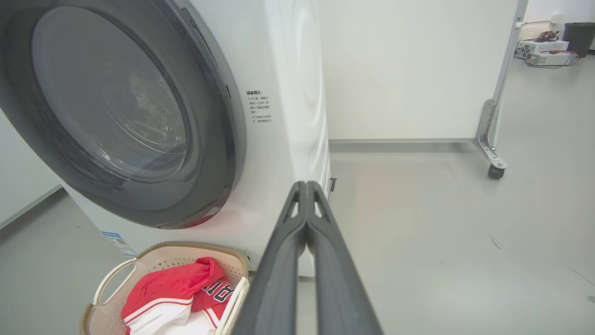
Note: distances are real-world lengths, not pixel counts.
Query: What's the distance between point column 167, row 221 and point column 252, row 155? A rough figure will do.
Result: Looks like 24 centimeters.
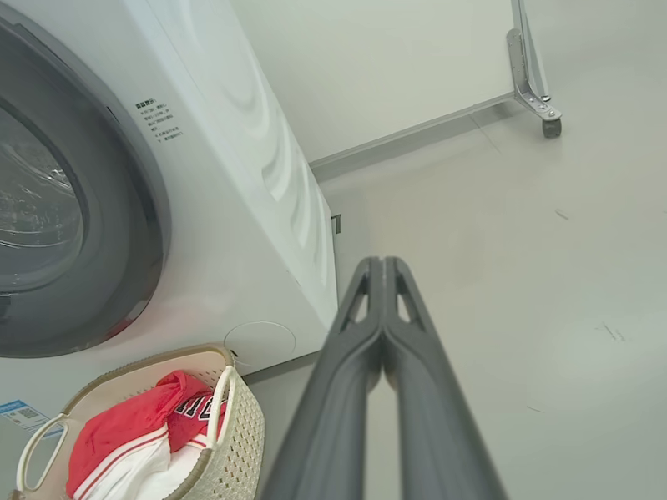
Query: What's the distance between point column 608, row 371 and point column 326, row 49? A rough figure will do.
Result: Looks like 90 centimeters.
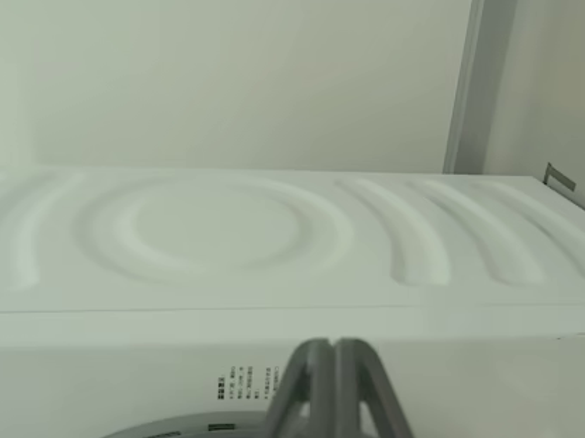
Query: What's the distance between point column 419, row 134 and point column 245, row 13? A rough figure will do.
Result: Looks like 32 centimeters.
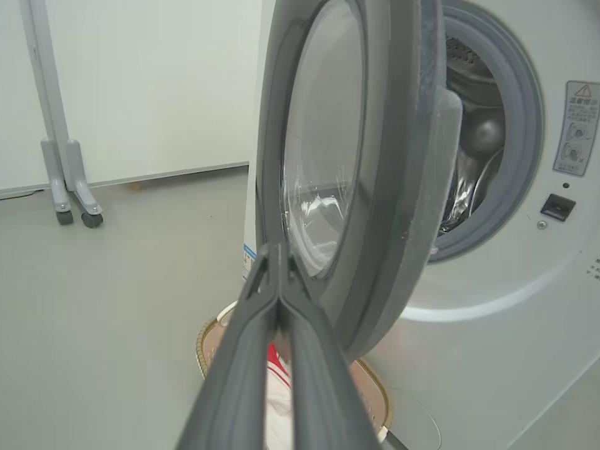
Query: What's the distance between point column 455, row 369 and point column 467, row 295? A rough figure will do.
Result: Looks like 11 centimeters.
